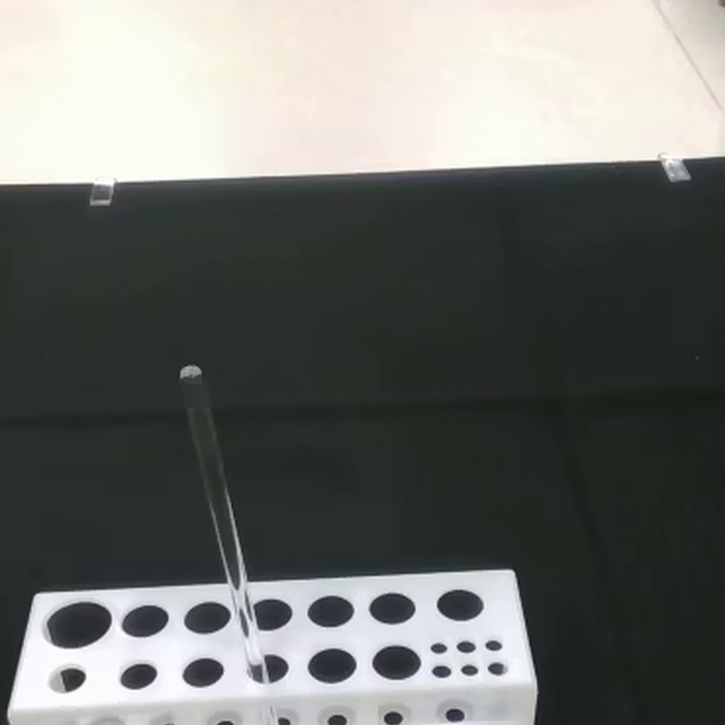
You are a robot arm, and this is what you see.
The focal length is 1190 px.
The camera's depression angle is 36°.
